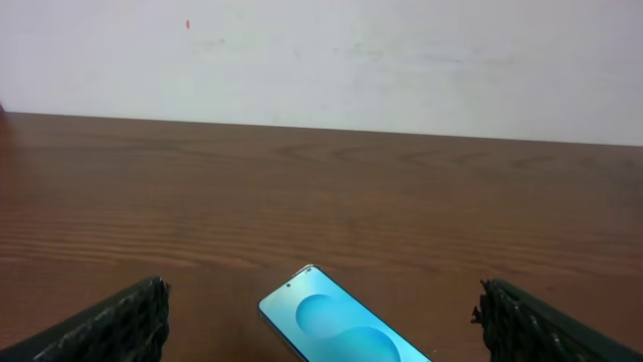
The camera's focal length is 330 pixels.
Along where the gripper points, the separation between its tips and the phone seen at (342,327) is 4 inches.
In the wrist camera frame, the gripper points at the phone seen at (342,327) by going down.
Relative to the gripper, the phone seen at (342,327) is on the right.
